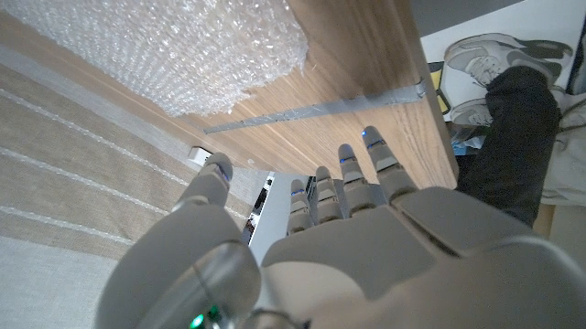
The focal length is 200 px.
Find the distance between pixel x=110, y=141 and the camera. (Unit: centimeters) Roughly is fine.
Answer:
59 cm
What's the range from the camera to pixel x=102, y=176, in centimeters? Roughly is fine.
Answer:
59 cm
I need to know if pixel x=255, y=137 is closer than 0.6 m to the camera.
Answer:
yep
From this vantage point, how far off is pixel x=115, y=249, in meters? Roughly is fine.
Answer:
0.61 m
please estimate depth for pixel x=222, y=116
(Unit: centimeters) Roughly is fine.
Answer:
37 cm
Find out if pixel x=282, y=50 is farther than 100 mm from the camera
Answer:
yep
